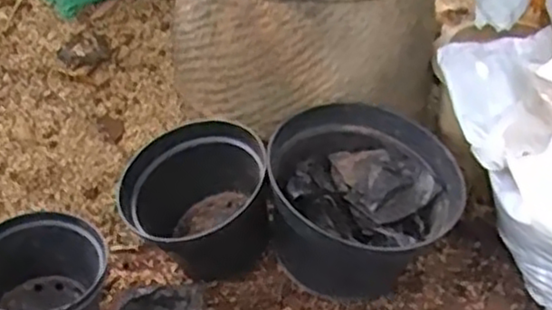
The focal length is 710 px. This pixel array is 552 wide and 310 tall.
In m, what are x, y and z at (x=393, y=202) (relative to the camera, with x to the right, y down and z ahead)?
(0.141, 0.058, 0.880)

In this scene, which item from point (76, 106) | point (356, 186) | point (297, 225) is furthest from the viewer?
point (76, 106)

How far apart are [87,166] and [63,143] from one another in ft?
0.153

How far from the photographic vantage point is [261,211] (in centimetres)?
94.4

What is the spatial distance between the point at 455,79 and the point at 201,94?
0.345 m

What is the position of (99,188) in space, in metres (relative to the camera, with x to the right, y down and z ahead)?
(-0.249, 0.047, 0.974)

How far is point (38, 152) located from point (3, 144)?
0.162 ft

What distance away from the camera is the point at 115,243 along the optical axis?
95.9 cm

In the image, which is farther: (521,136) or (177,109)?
(177,109)

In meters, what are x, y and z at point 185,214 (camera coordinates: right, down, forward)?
(-0.126, 0.083, 0.979)

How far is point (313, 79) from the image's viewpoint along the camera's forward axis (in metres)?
0.931

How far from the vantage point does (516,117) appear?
864 mm

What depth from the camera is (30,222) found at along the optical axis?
0.806 metres

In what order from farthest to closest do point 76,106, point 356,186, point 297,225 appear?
point 76,106 → point 356,186 → point 297,225

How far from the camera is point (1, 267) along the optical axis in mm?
810

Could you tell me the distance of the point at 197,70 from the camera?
0.994 metres

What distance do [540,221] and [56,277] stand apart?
57.2 cm

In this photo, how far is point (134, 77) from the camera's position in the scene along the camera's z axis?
1044 mm

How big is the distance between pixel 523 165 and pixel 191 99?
0.454 meters

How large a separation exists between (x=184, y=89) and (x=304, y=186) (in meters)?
0.284

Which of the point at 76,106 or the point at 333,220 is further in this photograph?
the point at 76,106

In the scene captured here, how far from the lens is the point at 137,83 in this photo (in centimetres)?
104.3

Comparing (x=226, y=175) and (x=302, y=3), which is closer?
(x=302, y=3)
